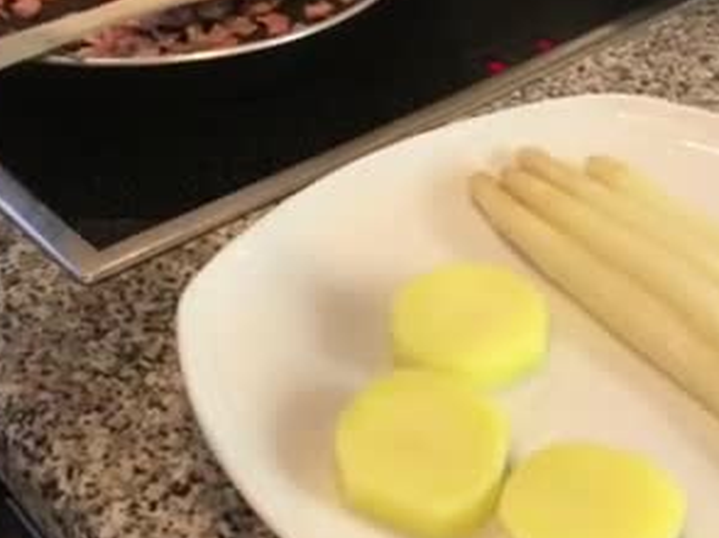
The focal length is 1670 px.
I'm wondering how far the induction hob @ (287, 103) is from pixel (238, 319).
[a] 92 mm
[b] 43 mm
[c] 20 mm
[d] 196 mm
d
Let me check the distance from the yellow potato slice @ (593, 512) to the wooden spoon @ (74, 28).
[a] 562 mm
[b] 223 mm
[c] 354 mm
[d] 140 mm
c
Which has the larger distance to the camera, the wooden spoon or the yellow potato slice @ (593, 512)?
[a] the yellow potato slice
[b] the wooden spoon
b
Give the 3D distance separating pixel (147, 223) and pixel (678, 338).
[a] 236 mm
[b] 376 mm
a
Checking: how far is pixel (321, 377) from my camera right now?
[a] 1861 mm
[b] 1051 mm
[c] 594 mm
c
